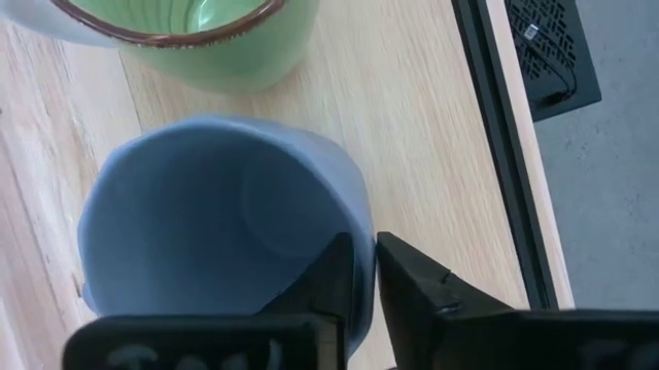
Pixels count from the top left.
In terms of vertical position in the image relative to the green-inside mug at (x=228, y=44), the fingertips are further down.
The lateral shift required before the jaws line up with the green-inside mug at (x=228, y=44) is 4 cm left.
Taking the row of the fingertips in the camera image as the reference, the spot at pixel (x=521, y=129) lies above it.
